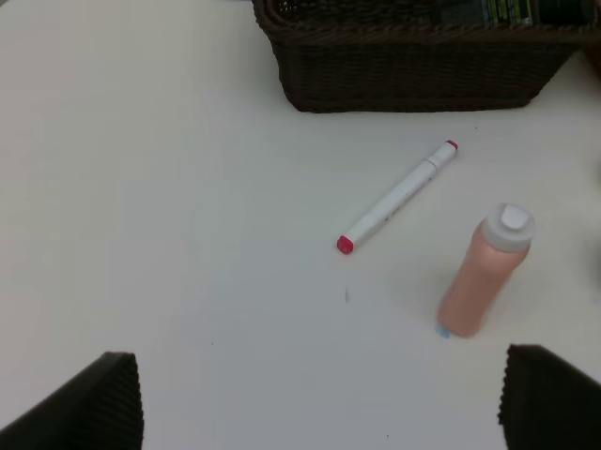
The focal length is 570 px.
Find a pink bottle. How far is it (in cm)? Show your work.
Position in the image: (484, 275)
Edge pixels: (464, 259), (506, 280)
Apparent size = sqrt((506 - 464)**2 + (280 - 259)**2) = 47 px
Real size ~ 2.8 cm
Distance from the camera = focal length * real size / apparent size = 570 * 2.8 / 47 = 34.0 cm
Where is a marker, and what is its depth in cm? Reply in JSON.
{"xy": [398, 197], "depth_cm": 46.3}
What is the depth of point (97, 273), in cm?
41.2
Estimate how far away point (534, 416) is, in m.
0.108
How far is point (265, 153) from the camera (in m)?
0.480
